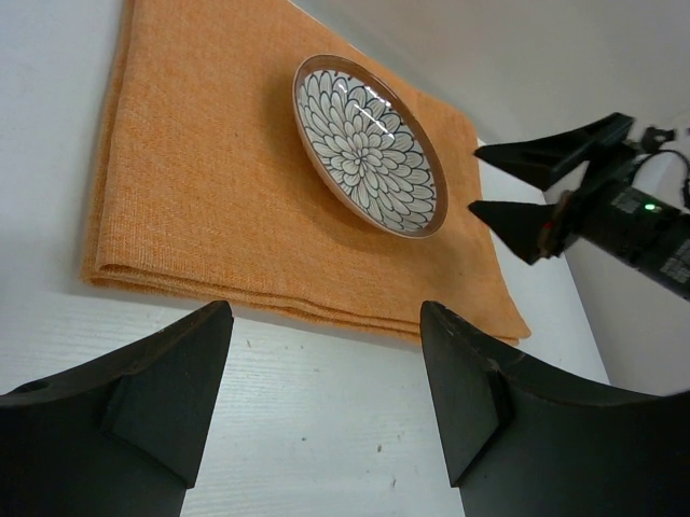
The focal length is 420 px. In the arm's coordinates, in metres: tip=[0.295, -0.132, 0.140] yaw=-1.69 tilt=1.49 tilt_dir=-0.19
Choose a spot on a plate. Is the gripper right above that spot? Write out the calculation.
Plate: at (369, 145)
Spot straight below the gripper: (182, 395)
Gap right in the image: about 0.134 m
Gap up in the image: about 0.282 m
Image right, in the arm's axes = (cos(yaw), sin(yaw)) = (cos(-1.69), sin(-1.69)) = (-0.119, -0.993)
Image up, in the arm's axes = (-sin(yaw), cos(yaw)) = (0.993, -0.119)
Move = gap right * image right + gap up * image up = 0.134 * (-0.119, -0.993) + 0.282 * (0.993, -0.119) = (0.264, -0.167) m
New position = tip + move = (0.295, -0.132) + (0.264, -0.167) = (0.559, -0.299) m
Length of the move = sqrt(0.264^2 + (-0.167)^2) = 0.312 m
Lined up (within 0.02 m)? 0.312 >= 0.02, so no
